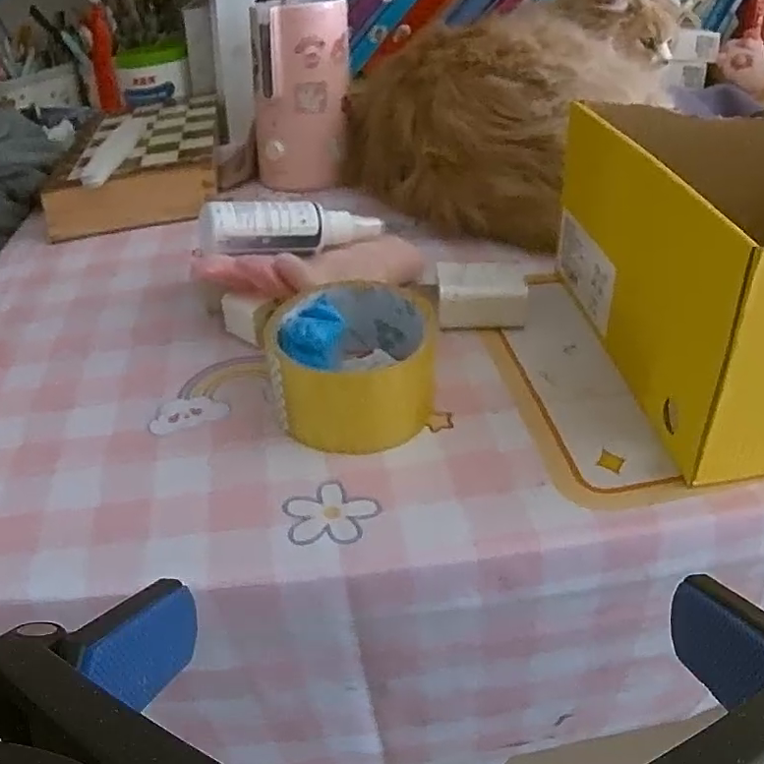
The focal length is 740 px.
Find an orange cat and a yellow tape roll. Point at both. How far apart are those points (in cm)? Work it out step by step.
Orange cat: pixel (494, 142), depth ≈ 50.5 cm
Yellow tape roll: pixel (353, 389), depth ≈ 32.1 cm
Gap in the image plane ≈ 19.8 cm
Depth gap = 50.5 - 32.1 = 18.4 cm
Straight-line distance = √(gap in the image plane² + depth gap²) = √(19.8² + 18.4²) = 27.0 cm
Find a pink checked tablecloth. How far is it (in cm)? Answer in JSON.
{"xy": [120, 476], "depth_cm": 32.3}
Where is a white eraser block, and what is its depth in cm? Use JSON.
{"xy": [481, 296], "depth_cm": 41.4}
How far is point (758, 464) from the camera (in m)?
0.319
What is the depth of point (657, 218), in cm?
32.6
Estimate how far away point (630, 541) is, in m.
0.300
